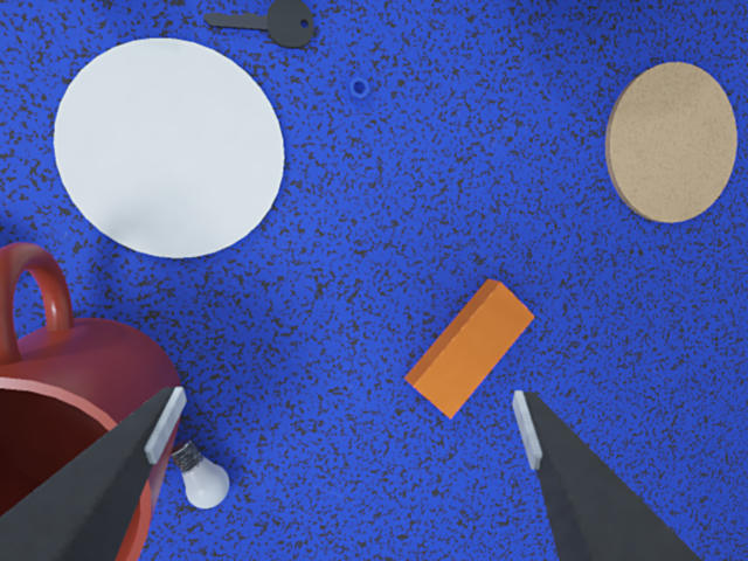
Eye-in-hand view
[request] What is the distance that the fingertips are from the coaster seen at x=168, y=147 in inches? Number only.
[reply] 6.4
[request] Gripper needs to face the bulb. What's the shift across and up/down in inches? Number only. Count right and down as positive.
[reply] -3.0, +4.3
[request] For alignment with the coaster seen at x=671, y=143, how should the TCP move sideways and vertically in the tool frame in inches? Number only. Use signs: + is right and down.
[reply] +7.2, -0.3
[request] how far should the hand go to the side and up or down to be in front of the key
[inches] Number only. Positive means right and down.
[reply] -1.8, -3.0
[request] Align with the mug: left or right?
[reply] left
